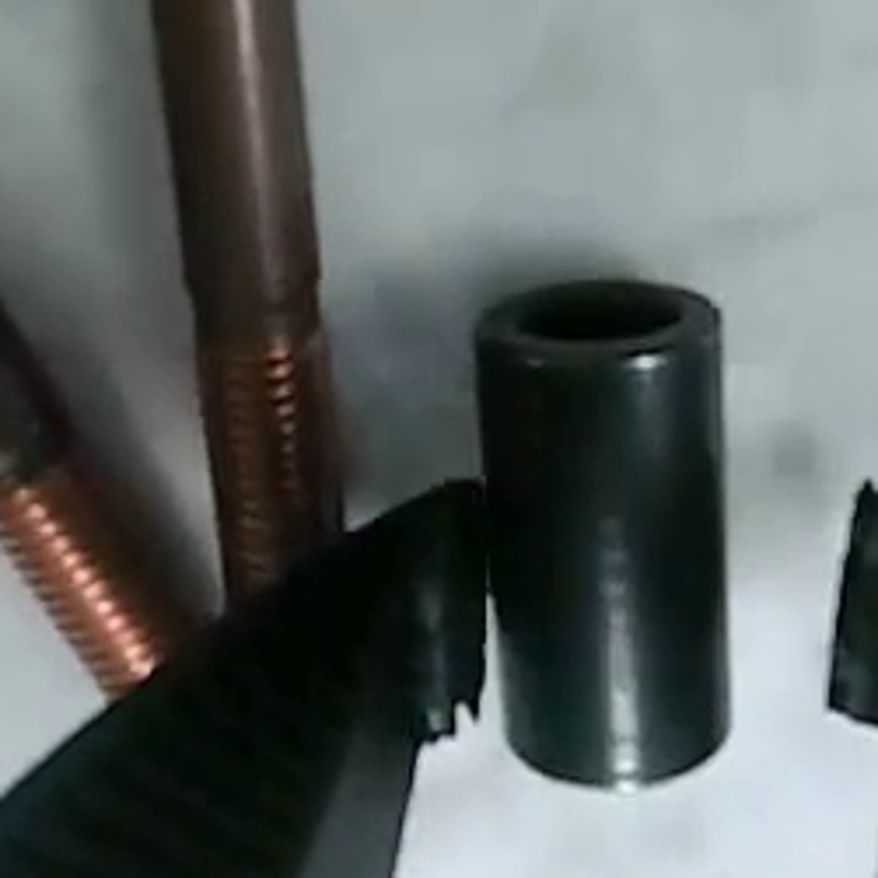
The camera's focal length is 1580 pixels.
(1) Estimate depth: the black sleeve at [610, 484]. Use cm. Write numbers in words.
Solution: Eleven centimetres.
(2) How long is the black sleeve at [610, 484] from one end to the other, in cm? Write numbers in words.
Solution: Four centimetres.
